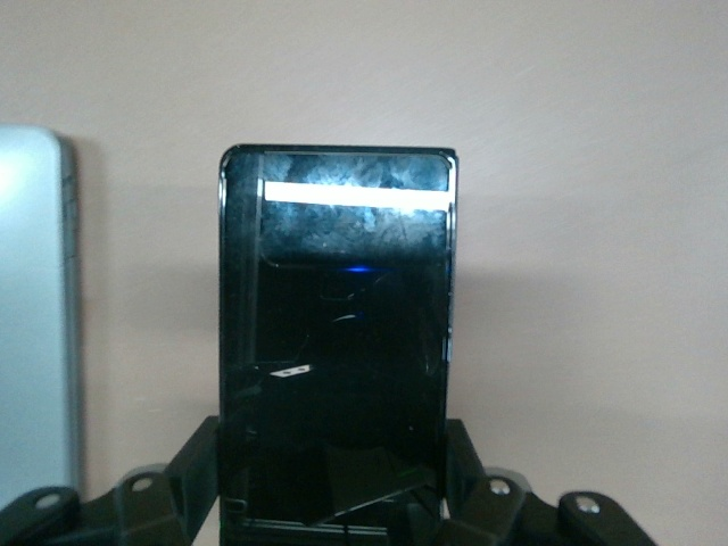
farther from camera: the phone at x=338, y=319 than pixel x=114, y=526? (yes/no) Answer: Yes
In terms of distance to the camera, which is greater: pixel x=192, y=167 or pixel x=373, y=311? Answer: Pixel x=192, y=167
Let me know the depth of pixel x=622, y=99. Round it. Answer: 18 cm
Give me the depth of pixel x=160, y=382. Round it. Answer: 20 cm
Tell me the distance between the camera and pixel x=474, y=208. Round it. Answer: 19 cm
